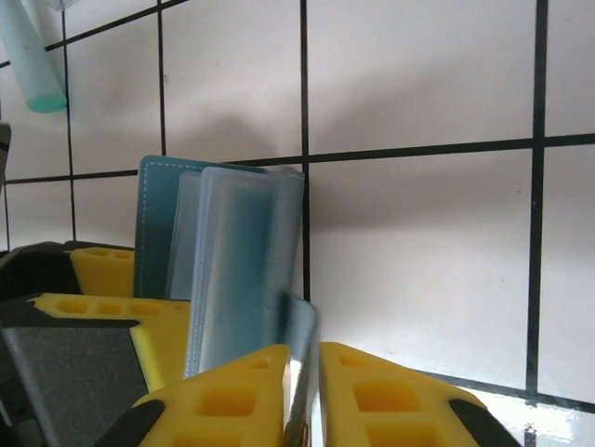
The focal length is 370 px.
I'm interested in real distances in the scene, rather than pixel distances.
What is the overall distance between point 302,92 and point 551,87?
105mm

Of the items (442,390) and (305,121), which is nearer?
(442,390)

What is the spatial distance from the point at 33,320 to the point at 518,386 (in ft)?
0.588

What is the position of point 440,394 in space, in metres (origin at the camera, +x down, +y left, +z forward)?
(0.029, -0.025, 0.064)

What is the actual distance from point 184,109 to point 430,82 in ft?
0.463

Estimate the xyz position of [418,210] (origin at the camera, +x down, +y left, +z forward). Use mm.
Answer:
(-7, -54, 161)

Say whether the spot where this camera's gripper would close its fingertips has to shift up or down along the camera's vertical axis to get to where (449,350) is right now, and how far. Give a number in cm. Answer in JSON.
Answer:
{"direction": "down", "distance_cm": 1.9}

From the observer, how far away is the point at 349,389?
0.217ft

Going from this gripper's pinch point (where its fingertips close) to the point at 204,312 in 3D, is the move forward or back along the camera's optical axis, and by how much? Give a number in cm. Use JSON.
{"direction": "forward", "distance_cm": 3.7}

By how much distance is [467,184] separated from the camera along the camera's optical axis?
5.97 inches

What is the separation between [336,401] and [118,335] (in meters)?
0.085

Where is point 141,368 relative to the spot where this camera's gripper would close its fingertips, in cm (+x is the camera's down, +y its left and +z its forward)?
(1.3, 5.5, 3.0)

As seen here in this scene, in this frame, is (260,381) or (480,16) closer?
(260,381)

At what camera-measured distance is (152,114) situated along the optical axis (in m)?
0.233

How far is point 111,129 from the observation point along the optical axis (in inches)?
9.95

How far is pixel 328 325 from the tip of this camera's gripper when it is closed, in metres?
0.094

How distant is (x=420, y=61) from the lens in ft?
0.515

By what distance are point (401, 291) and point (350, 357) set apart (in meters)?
0.096

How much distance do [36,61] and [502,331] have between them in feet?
1.078

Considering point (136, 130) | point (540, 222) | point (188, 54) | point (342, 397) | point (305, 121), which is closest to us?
point (342, 397)

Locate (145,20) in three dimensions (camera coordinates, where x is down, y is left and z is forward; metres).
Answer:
(-0.131, 0.096, 0.231)

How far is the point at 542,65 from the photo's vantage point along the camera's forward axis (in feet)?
0.450

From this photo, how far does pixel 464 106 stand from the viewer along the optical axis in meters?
0.150

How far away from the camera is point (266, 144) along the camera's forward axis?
195 millimetres

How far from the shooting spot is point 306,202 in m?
0.186

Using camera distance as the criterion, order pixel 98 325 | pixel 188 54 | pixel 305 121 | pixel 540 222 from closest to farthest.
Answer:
pixel 98 325
pixel 540 222
pixel 305 121
pixel 188 54

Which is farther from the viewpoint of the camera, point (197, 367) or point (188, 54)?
point (188, 54)
